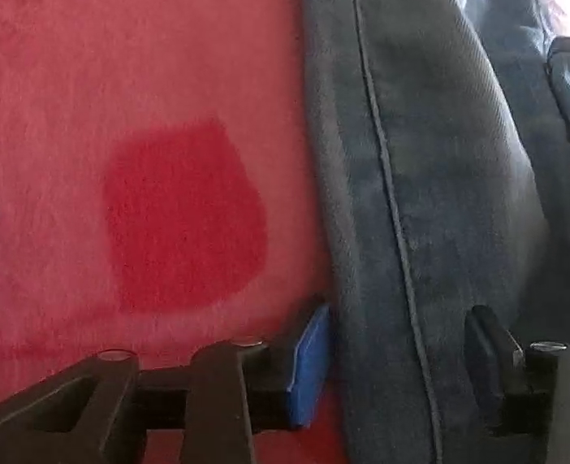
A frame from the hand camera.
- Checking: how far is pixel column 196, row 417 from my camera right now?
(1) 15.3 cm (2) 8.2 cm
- 2
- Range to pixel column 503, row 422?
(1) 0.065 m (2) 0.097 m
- 2
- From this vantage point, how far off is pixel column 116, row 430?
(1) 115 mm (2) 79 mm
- 2
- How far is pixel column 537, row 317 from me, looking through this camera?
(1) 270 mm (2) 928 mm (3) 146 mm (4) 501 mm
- 3
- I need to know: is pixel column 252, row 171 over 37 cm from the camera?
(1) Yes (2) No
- 2
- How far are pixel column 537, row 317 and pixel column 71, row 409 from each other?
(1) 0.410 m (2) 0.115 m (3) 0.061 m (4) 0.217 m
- 2
